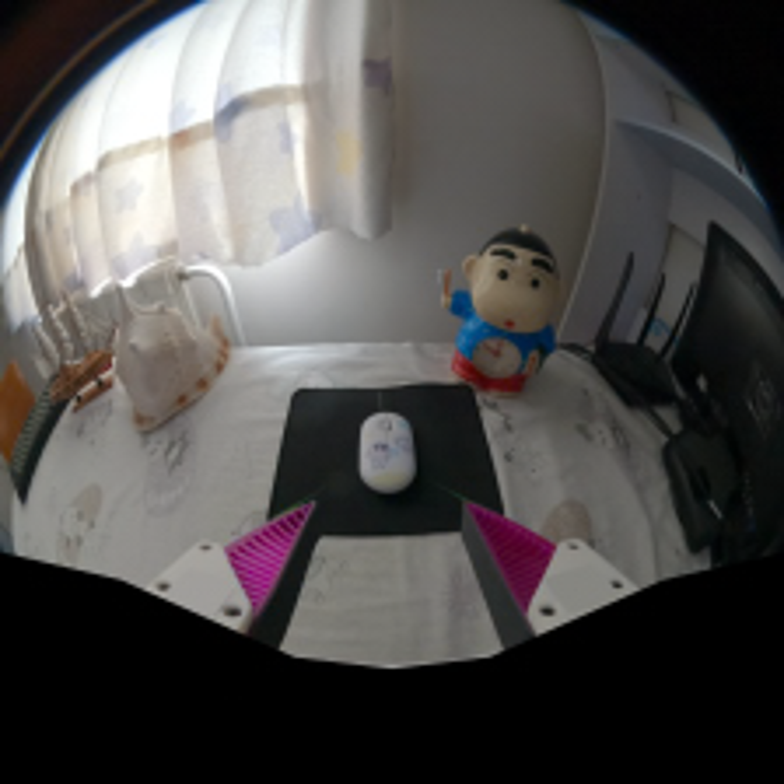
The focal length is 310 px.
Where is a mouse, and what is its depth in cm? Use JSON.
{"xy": [386, 460], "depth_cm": 31.0}
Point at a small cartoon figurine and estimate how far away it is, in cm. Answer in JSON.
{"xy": [505, 337], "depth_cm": 35.1}
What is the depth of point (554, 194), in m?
0.466
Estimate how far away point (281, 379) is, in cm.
42.4
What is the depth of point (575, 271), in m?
0.592
